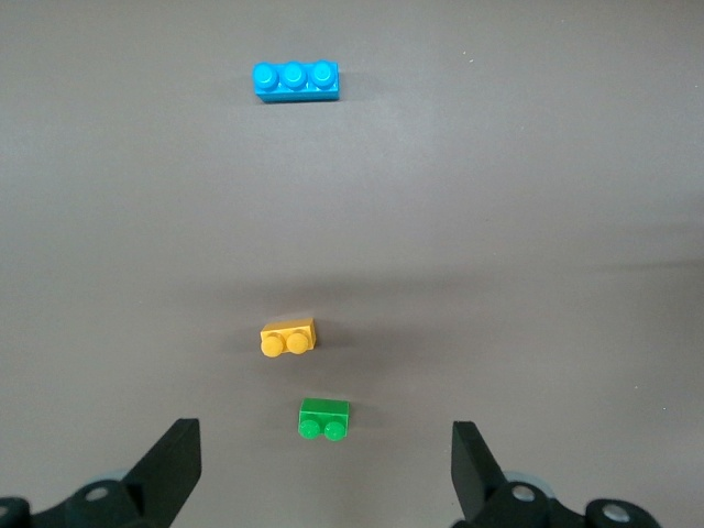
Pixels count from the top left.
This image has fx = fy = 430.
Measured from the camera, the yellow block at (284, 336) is 0.525 metres away.
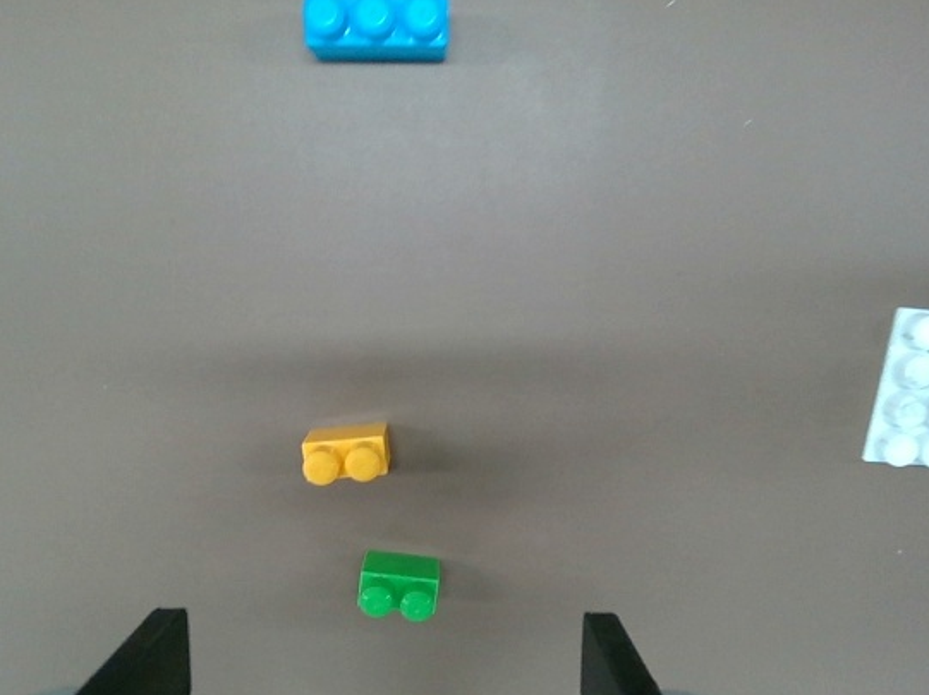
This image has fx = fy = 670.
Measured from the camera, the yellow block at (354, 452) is 0.493 metres away.
